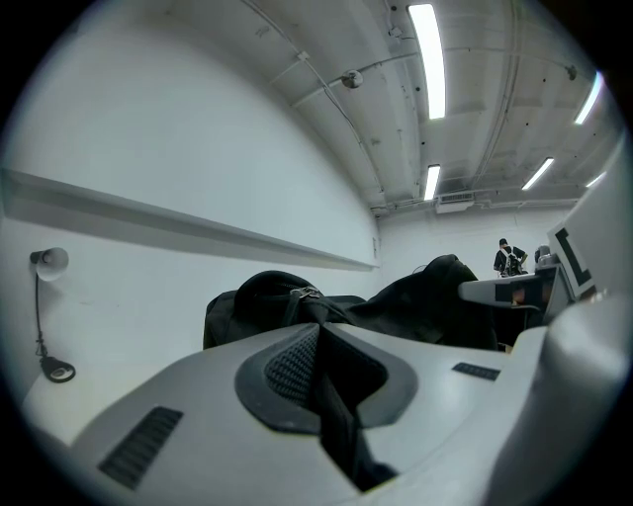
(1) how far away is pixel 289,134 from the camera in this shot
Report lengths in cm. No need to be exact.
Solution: 117 cm.
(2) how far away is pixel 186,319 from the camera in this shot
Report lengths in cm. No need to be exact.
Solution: 56 cm.
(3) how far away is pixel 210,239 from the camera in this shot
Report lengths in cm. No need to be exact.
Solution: 73 cm.
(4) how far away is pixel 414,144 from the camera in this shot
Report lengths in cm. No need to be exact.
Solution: 181 cm.
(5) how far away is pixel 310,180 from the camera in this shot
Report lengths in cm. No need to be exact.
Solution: 140 cm.
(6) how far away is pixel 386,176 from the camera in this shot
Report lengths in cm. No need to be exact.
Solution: 274 cm.
